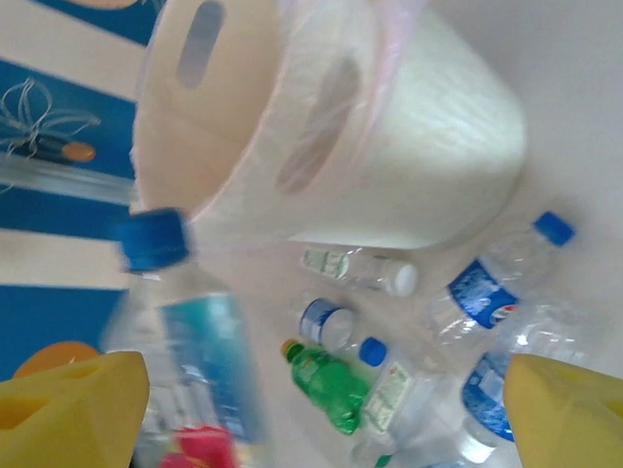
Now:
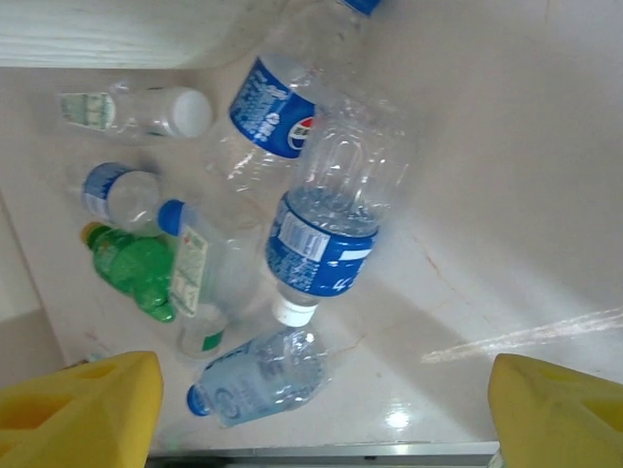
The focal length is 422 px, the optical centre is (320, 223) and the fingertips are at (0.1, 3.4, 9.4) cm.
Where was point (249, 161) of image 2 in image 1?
[457, 325]
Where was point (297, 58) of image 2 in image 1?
[507, 266]
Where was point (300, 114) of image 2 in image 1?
[504, 301]
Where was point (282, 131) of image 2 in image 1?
[488, 310]
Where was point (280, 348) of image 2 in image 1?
out of view
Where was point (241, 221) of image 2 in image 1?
[432, 366]
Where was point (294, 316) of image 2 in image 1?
[475, 452]
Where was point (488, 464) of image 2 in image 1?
out of view
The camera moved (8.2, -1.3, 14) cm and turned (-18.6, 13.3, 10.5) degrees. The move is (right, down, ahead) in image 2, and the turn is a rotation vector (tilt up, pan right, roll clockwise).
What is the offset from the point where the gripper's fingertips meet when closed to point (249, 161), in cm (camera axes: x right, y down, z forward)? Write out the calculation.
Match in image 1: (457, 325)
Lens distortion: small
Without the rotation = (457, 325) rotated by (18.6, -13.3, -10.5) degrees = (356, 168)
Shift in x = 356 − 249 = 107 px
Pixels from centre = 356 − 320 = 36 px
Depth = (focal length × move right − pixels from centre × move ahead) ÷ shift = (422 × 8.2 − 36 × 14) ÷ 107 = (3460.4 − 504) ÷ 107 = 2956.4 ÷ 107 = 27.6 cm
Right of the camera = (x − centre x) × depth ÷ focal length = (249 − 320) × 27.6 ÷ 422 = -4.6 cm
Down from the camera = (y − centre y) × depth ÷ focal length = (161 − 223) × 27.6 ÷ 422 = -4.1 cm
From the fingertips = (right, down, depth) − fingertips = (-4.6, -4.1, 27.6) − (0.1, 3.4, 9.4) = (-4.7, -7.5, 18.2) cm
Is that point where the fingertips would close? no
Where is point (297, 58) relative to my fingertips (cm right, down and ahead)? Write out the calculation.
Match in image 1: (507, 266)
Lens distortion: small
Without the rotation = (507, 266) rotated by (18.6, -13.3, -10.5) degrees = (395, 104)
Shift in x = 395 − 297 = 98 px
Pixels from centre = 395 − 320 = 75 px
Depth = (focal length × move right − pixels from centre × move ahead) ÷ shift = (422 × 8.2 − 75 × 14) ÷ 98 = (3460.4 − 1050) ÷ 98 = 2410.4 ÷ 98 = 24.6 cm
Right of the camera = (x − centre x) × depth ÷ focal length = (297 − 320) × 24.6 ÷ 422 = -1.3 cm
Down from the camera = (y − centre y) × depth ÷ focal length = (58 − 223) × 24.6 ÷ 422 = -9.6 cm
From the fingertips = (right, down, depth) − fingertips = (-1.3, -9.6, 24.6) − (0.1, 3.4, 9.4) = (-1.4, -13.0, 15.2) cm
Is that point where the fingertips would close? no
